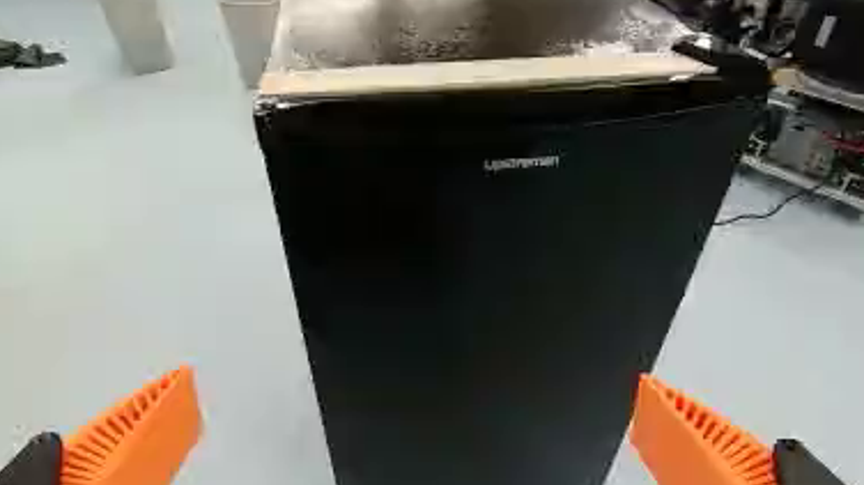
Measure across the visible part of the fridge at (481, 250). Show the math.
Physical size ≈ 45.6 cm
Endpoints: (288, 260), (706, 239)
Size in the image = sqrt((706 - 288)^2 + (260 - 239)^2) = 419 px
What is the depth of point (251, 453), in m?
1.077
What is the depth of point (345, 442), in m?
0.780
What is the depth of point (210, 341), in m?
1.304
